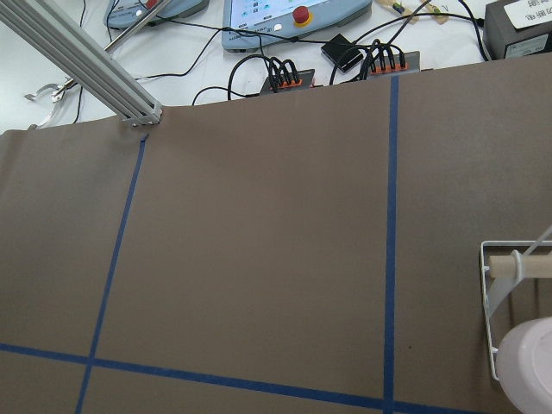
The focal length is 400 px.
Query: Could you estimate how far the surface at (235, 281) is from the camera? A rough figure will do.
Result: 20 inches
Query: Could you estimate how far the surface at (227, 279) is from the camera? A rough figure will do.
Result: 20 inches
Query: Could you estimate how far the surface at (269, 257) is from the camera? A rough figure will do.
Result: 20 inches
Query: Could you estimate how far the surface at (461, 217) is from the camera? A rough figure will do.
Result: 17 inches
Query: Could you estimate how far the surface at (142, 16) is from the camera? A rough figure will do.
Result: 35 inches
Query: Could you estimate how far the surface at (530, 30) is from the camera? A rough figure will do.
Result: 21 inches
